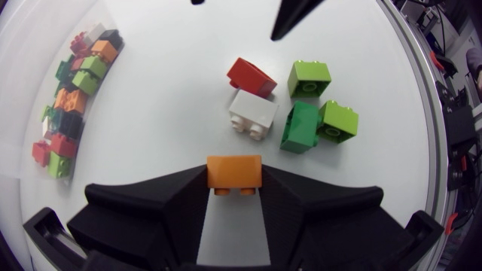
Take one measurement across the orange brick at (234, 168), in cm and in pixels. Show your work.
Real size ≈ 1.9 cm
Edge pixels: (234, 155), (234, 188)
Size in the image = 188 - 155 = 33 px
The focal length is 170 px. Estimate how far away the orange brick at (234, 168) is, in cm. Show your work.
Depth = focal length * real size / size in the image = 170 * 1.9 / 33 = 9.8 cm
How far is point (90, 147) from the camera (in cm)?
15.6
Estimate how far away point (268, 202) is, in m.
0.077
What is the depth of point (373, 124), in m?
0.138
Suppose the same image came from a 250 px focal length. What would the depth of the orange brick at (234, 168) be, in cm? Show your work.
Depth = focal length * real size / size in the image = 250 * 1.9 / 33 = 14.4 cm
